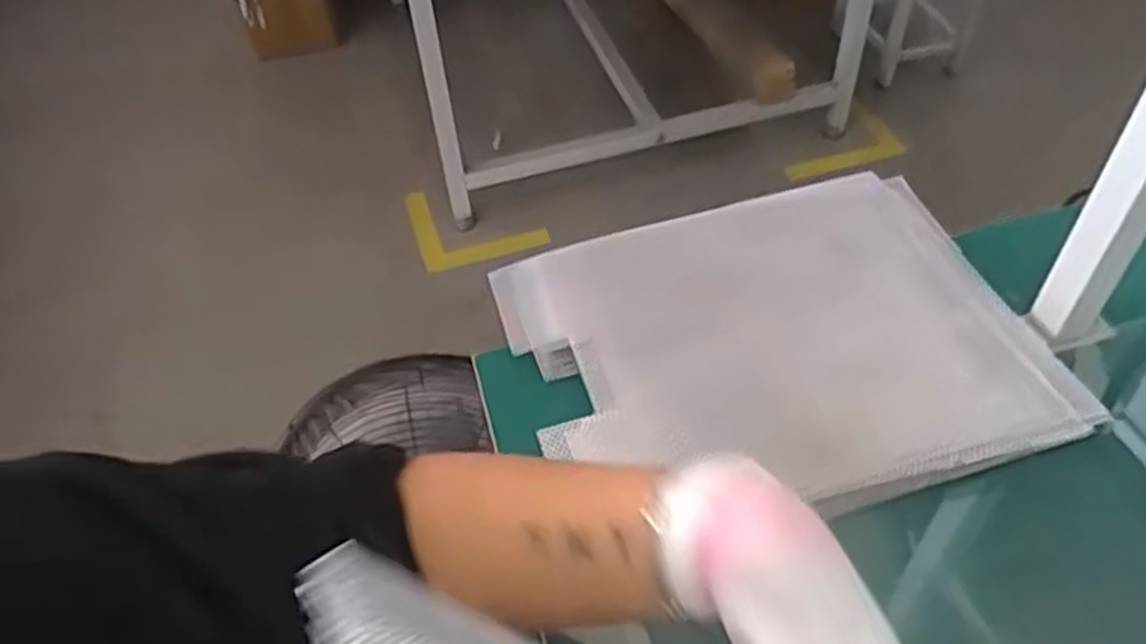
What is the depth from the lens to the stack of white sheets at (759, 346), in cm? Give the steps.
Opposite edges: (566, 452), (1038, 334)
True size parallel to the image plane ≈ 37.1 cm
Apparent size = √((1038 - 566)² + (452 - 334)²) = 487 px
Focal length ≈ 840 px
Depth = focal length · true size / apparent size = 840 · 37.1 / 487 = 64.0 cm
